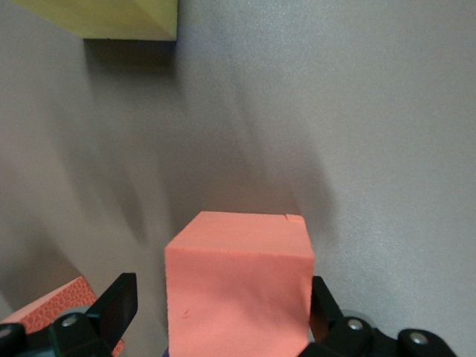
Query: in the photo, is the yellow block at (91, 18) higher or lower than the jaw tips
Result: Higher
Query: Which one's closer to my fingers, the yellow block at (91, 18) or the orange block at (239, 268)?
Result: The orange block
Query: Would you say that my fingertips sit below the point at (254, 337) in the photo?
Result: No
